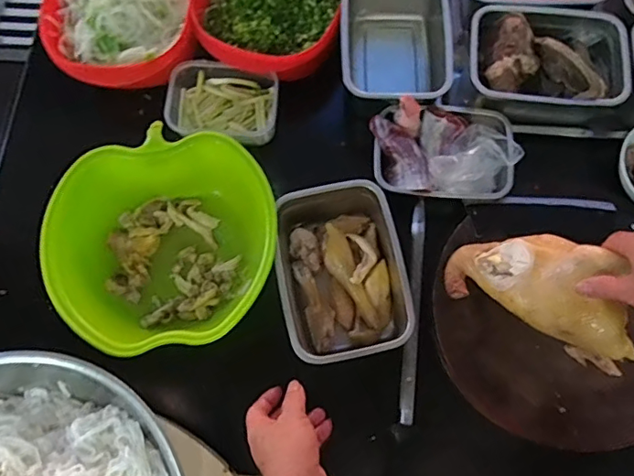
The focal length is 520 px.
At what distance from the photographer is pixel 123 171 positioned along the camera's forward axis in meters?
0.671

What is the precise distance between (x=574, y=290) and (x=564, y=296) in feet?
0.042

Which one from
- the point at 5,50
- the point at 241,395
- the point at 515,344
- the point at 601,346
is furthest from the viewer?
the point at 5,50

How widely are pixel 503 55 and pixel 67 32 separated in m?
0.592

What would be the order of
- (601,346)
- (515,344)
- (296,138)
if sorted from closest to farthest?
(601,346) < (515,344) < (296,138)

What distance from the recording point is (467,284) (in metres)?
0.641

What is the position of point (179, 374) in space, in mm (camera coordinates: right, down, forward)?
(-212, 213, 826)

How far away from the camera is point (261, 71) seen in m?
0.724

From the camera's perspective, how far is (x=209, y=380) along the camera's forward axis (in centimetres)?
85.3

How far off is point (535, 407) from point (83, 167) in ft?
2.018

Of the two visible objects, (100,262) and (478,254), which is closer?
(478,254)

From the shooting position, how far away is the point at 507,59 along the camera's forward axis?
2.212 ft

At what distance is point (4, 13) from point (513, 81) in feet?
4.963

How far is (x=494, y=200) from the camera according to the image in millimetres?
679

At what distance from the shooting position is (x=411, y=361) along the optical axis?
2.138ft

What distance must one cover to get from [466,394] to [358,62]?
0.494 m

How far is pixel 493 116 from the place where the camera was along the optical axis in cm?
69.3

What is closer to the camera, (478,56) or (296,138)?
(478,56)

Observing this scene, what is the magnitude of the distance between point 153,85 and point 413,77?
1.227ft

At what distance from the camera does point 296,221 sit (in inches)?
27.70

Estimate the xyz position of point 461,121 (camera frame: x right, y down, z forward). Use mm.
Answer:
(196, -158, 694)

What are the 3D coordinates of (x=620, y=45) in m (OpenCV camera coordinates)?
(0.410, -0.261, 0.677)

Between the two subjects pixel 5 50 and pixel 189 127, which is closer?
pixel 189 127
